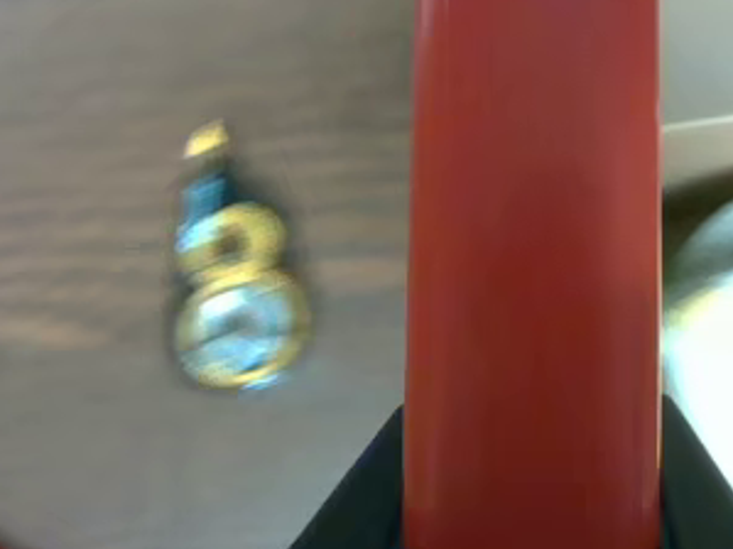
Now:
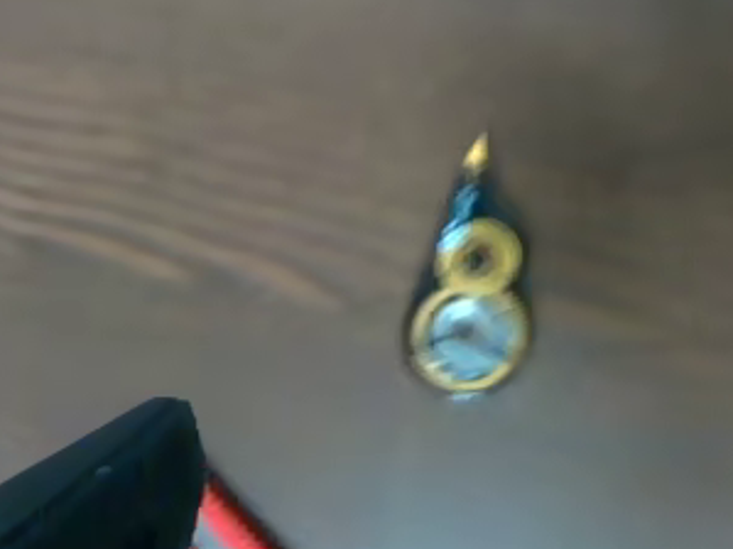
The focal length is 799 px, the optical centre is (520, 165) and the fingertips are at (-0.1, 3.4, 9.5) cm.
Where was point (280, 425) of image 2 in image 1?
[66, 476]
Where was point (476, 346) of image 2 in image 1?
[251, 334]
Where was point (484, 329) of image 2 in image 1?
[255, 315]
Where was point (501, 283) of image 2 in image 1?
[263, 263]
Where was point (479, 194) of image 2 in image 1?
[223, 182]
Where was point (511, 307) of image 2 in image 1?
[280, 284]
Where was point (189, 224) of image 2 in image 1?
out of view
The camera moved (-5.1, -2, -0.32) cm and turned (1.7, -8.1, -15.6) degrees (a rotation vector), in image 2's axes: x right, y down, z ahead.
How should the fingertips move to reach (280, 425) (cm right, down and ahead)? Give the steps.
Match in image 1: (66, 476)
Lens distortion: small
Corrected for the turn = (66, 476) rotated by (-1.7, 8.1, 15.6) degrees = (137, 369)
Parallax in x = 137 - 280 = -143 px
Pixels from centre = 137 - 520 = -383 px
Depth = (focal length · move right - pixels from centre · move ahead) / parallax = (799 · (-5.1) - (-383) · (-0.32)) / (-143) = (-4074.9 - 122.56) / (-143) = -4197.46 / (-143) = 29.4 cm
Right of the camera = (x - centre x) · depth / focal length = (280 - 520) · 29.4 / 799 = -8.8 cm
Down from the camera = (y - centre y) · depth / focal length = (425 - 165) · 29.4 / 799 = 9.6 cm
From the fingertips = (right, down, depth) - fingertips = (-8.8, 9.6, 29.4) - (-0.1, 3.4, 9.5) = (-8.7, 6.2, 19.9) cm
Between the fingers? no
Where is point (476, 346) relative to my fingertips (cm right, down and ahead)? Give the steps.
Match in image 1: (251, 334)
Lens distortion: small
Corrected for the turn = (251, 334) rotated by (-1.7, 8.1, 15.6) degrees = (333, 290)
Parallax in x = 333 - 476 = -143 px
Pixels from centre = 333 - 520 = -187 px
Depth = (focal length · move right - pixels from centre · move ahead) / parallax = (799 · (-5.1) - (-187) · (-0.32)) / (-143) = (-4074.9 - 59.84) / (-143) = -4134.74 / (-143) = 28.9 cm
Right of the camera = (x - centre x) · depth / focal length = (476 - 520) · 28.9 / 799 = -1.6 cm
Down from the camera = (y - centre y) · depth / focal length = (346 - 165) · 28.9 / 799 = 6.5 cm
From the fingertips = (right, down, depth) - fingertips = (-1.6, 6.5, 28.9) - (-0.1, 3.4, 9.5) = (-1.5, 3.1, 19.4) cm
Between the fingers? no
